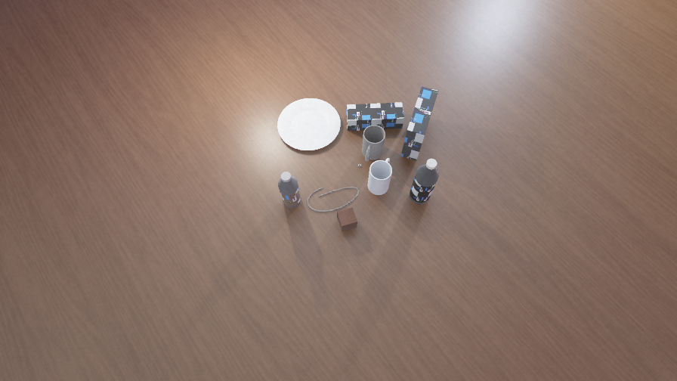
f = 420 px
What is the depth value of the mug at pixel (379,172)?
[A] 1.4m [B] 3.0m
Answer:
[A] 1.4m
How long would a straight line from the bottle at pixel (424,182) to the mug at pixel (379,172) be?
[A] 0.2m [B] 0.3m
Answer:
[A] 0.2m
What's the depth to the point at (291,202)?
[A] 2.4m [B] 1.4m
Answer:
[B] 1.4m
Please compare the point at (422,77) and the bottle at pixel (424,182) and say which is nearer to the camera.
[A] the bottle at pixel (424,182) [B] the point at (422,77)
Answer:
[A] the bottle at pixel (424,182)
